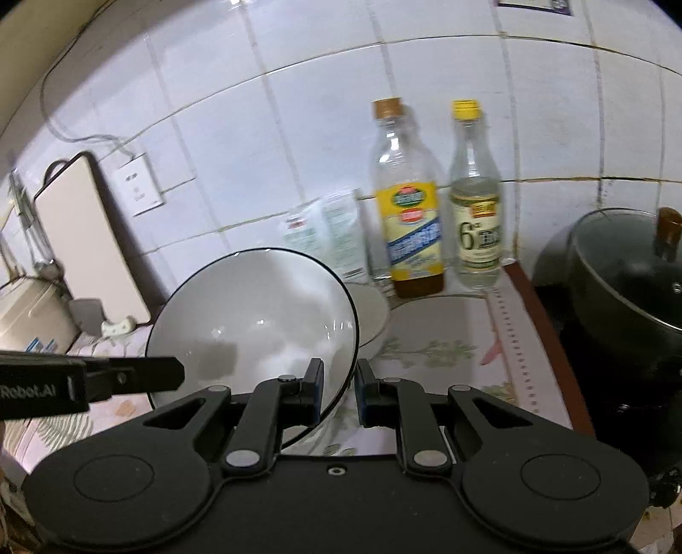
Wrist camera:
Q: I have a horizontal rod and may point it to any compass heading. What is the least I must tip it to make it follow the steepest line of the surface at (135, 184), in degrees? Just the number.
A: 88
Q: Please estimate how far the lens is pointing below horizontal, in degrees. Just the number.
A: 33
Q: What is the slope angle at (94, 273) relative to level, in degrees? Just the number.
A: 81
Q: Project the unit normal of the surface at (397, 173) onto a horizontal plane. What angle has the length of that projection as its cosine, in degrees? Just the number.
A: 25
